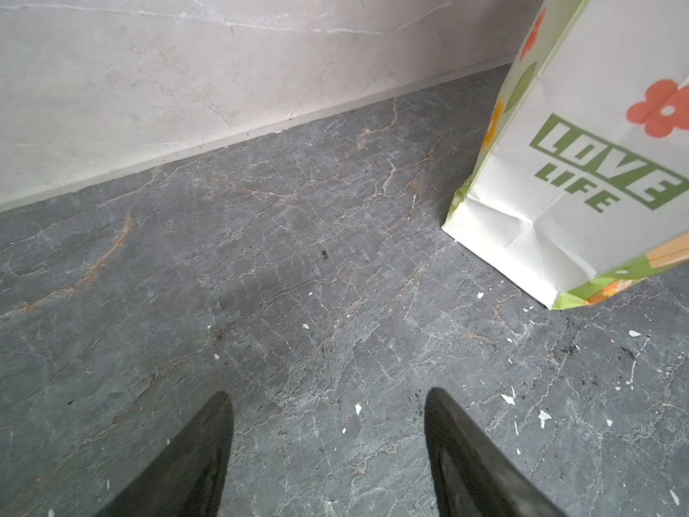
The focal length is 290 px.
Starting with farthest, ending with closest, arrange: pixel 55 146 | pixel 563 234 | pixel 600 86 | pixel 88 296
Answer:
1. pixel 55 146
2. pixel 88 296
3. pixel 563 234
4. pixel 600 86

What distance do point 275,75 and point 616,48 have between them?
0.298 m

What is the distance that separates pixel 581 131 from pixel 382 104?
9.76 inches

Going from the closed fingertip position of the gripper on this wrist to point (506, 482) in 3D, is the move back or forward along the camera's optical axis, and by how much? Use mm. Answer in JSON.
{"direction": "back", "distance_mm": 33}

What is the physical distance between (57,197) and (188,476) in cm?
35.7

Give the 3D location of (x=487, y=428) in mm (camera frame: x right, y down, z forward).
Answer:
(100, 111, 214)

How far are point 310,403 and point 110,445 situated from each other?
137 mm

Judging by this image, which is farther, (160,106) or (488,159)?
(160,106)

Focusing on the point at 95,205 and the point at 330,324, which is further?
the point at 95,205

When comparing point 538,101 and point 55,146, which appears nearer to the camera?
point 538,101

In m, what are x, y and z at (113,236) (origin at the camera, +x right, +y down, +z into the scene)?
(-0.223, -0.020, 0.266)

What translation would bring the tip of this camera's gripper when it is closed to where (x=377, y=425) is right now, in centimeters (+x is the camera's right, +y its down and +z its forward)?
(2.7, 6.3, 11.4)

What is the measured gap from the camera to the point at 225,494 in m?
0.187

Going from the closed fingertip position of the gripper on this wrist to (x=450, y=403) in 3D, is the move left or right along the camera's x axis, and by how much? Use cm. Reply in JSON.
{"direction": "right", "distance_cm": 3.6}

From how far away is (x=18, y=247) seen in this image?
0.843 feet

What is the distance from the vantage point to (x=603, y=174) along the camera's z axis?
178mm

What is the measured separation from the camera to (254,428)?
20.4 centimetres

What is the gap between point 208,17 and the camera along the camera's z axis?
256 millimetres

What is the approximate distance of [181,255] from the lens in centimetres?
26.1

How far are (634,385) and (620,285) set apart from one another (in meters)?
0.079

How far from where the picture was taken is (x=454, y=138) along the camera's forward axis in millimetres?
347

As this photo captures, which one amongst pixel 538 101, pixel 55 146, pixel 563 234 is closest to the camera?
pixel 538 101

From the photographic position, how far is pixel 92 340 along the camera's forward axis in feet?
0.731

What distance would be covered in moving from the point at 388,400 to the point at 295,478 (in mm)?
79

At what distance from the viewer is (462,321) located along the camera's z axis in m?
0.247

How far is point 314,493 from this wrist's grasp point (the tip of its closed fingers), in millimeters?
135

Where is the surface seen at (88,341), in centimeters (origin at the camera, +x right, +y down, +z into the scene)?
(-20.4, 6.2, 22.2)
